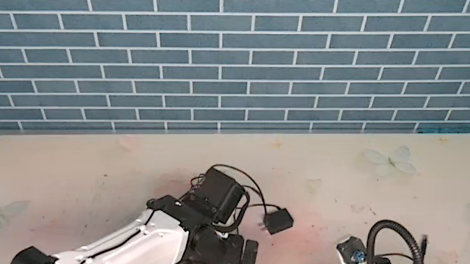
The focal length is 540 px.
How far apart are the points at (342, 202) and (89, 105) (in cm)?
59.9
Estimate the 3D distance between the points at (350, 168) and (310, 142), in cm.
12.1
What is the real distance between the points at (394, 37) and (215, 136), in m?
0.451
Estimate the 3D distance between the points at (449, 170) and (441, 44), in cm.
28.0
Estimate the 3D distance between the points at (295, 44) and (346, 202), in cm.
34.0
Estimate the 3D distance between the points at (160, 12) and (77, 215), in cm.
43.5
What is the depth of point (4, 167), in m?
1.190
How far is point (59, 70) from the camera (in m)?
1.141
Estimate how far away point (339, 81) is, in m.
1.173
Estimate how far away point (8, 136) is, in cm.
126.1
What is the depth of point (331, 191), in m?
1.140
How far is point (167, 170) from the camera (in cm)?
117.5
